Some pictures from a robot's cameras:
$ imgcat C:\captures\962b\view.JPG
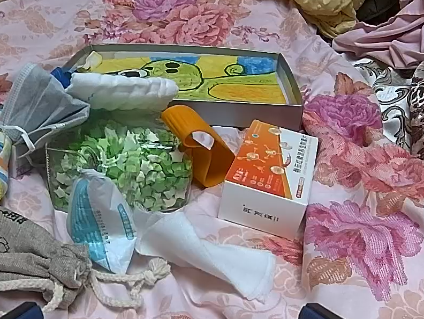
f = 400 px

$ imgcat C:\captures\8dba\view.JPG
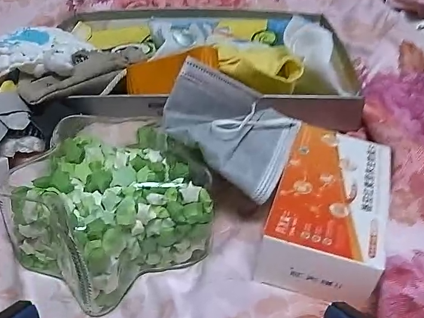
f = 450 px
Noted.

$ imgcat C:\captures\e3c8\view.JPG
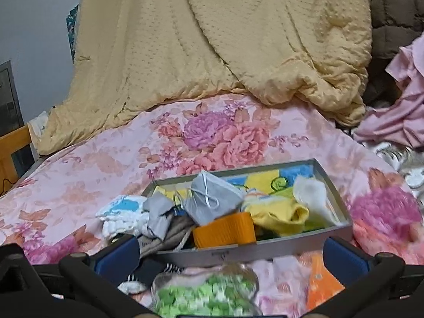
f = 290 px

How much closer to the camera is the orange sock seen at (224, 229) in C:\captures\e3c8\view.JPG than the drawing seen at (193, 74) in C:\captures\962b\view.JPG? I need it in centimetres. 25.6 cm
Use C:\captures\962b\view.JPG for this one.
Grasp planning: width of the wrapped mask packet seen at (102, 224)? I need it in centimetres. approx. 5.1 cm
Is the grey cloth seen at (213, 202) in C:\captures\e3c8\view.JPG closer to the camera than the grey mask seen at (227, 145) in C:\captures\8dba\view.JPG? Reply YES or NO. NO
